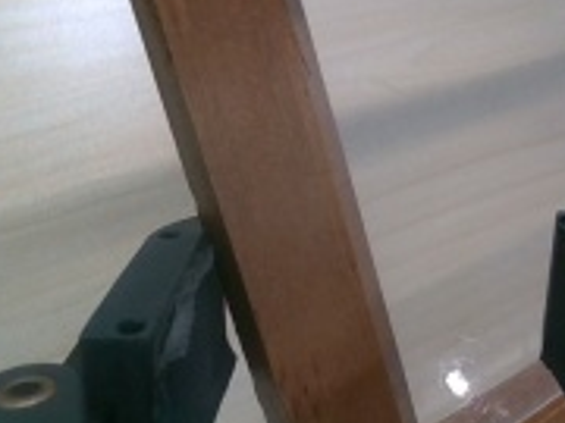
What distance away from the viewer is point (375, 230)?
0.213 m

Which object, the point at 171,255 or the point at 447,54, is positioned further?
the point at 447,54

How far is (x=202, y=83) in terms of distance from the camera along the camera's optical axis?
8.7 cm

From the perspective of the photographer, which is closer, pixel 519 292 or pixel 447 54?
pixel 519 292

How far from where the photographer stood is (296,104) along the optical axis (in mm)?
94

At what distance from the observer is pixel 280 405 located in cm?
8.8

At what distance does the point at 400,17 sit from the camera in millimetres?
286

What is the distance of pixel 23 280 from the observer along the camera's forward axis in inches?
6.93

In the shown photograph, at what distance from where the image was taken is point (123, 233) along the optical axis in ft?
0.627

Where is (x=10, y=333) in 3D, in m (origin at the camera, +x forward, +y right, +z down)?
(0.167, -0.065, 0.030)

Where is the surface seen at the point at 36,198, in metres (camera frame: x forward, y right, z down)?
(0.192, -0.067, -0.003)

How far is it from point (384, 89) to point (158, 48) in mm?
179

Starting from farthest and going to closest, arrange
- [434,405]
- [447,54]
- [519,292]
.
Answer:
[447,54] > [519,292] > [434,405]

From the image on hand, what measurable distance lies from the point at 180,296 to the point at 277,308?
0.048ft

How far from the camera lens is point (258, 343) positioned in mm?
88

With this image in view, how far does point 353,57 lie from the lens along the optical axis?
0.262 meters

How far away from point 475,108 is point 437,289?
0.295ft

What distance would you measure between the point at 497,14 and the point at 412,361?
18.7 centimetres

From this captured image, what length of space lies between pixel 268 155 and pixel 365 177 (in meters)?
0.137

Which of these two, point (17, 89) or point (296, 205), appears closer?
point (296, 205)

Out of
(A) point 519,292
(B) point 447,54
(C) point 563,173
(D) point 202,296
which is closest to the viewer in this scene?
(D) point 202,296

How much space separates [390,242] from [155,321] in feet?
0.480

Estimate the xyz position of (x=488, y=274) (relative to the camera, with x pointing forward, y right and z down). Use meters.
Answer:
(0.213, 0.065, 0.020)
